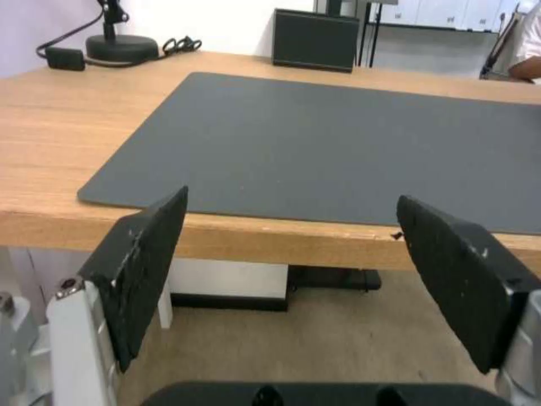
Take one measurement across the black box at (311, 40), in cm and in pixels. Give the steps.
True size ≈ 20.3 cm
Endpoints: (273, 36), (355, 45)
Size in pixels = √((355 − 273)² + (45 − 36)²) = 82 px
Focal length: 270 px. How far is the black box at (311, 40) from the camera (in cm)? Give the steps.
Distance from the camera = focal length × true size ÷ size in pixels = 270 × 20.3 ÷ 82 = 66.8 cm
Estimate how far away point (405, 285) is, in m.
1.365
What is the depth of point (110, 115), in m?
0.366
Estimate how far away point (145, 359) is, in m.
1.020
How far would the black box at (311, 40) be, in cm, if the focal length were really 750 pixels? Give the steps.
Distance from the camera = focal length × true size ÷ size in pixels = 750 × 20.3 ÷ 82 = 185.7 cm
